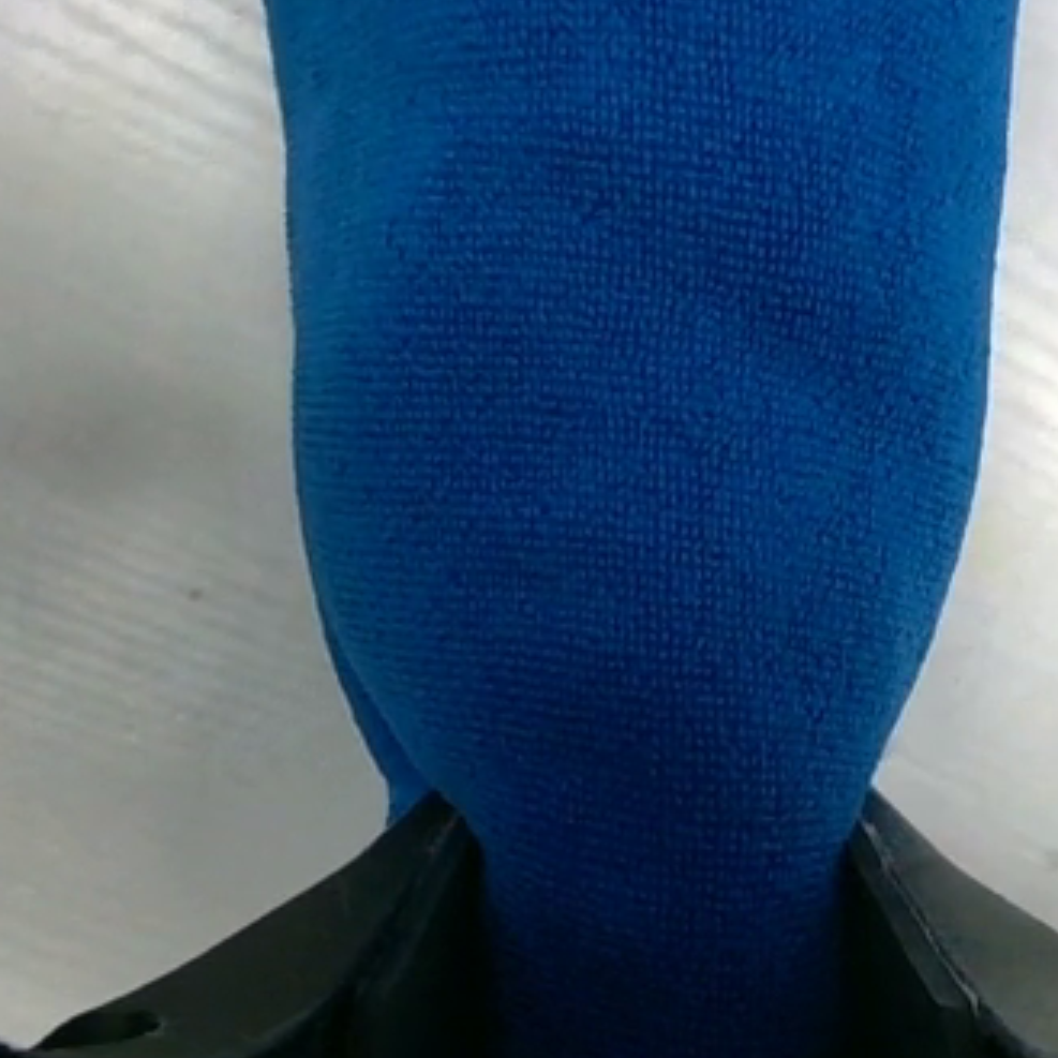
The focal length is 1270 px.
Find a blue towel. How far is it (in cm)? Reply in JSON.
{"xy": [641, 123], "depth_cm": 9.9}
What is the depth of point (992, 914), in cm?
9.8
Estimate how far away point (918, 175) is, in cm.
10.3
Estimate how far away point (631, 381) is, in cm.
10.1
